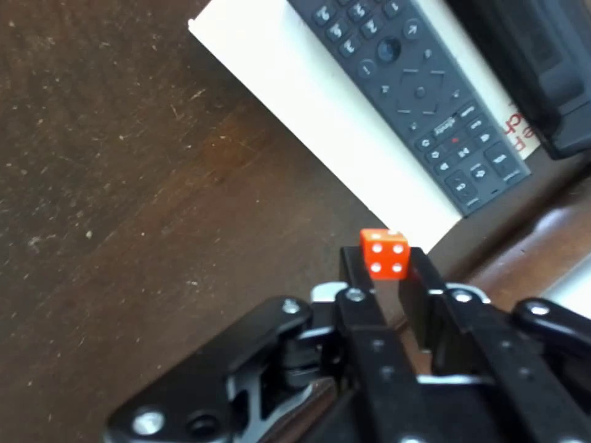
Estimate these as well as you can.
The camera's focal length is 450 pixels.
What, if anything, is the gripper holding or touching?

The gripper is holding an orange die with white dots.

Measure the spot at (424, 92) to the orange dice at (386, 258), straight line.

Approximately 10.9 cm

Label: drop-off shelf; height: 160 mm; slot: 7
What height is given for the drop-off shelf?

160 mm

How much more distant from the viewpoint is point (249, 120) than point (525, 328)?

Approximately 13.5 cm

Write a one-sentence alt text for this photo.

A black robotic gripper holds a small orange die above a dark brown wooden surface, with a dark button-covered remote resting on white paper nearby.

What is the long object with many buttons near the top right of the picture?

A remote control

